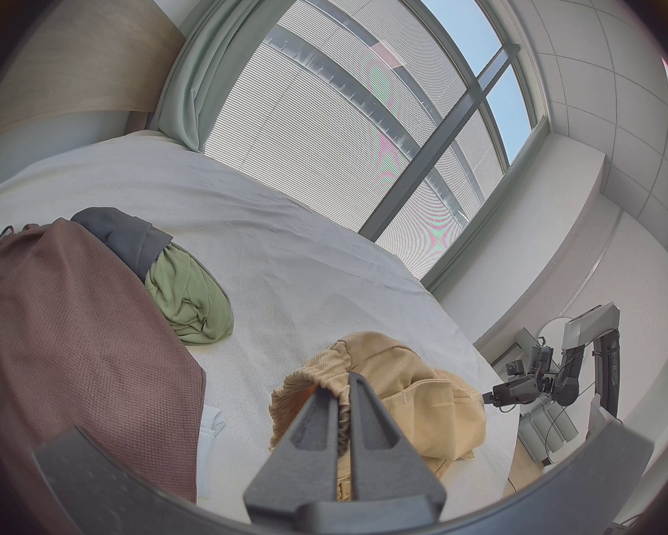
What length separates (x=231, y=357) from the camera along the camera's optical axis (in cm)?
20.4

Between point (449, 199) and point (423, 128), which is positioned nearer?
point (423, 128)

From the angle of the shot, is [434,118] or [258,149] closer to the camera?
[258,149]

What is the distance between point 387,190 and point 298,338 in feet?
4.805

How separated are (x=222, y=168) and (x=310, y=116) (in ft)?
1.915

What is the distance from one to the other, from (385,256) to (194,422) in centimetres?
140.8

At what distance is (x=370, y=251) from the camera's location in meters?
1.170

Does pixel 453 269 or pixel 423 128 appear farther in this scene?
pixel 453 269

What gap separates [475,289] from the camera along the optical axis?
1.748 metres

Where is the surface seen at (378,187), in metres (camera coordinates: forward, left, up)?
(1.427, -0.339, 0.619)

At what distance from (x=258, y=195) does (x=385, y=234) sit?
111.0 cm

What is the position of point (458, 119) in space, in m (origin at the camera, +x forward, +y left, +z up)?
(1.126, -0.958, 1.174)

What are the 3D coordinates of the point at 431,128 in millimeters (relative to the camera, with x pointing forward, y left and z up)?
(1240, -767, 1116)

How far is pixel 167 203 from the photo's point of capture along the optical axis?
0.323 m

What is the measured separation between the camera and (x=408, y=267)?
1.918m

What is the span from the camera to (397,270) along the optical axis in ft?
4.061

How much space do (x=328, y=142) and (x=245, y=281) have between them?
1.111m

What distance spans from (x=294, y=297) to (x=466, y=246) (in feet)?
7.036

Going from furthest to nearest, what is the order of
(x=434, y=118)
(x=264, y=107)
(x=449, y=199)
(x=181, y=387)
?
(x=449, y=199), (x=434, y=118), (x=264, y=107), (x=181, y=387)

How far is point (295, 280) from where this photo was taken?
1.382ft

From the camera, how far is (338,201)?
137.1cm

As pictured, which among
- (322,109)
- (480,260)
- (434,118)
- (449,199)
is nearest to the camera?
(322,109)

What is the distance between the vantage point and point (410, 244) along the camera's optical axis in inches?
68.57
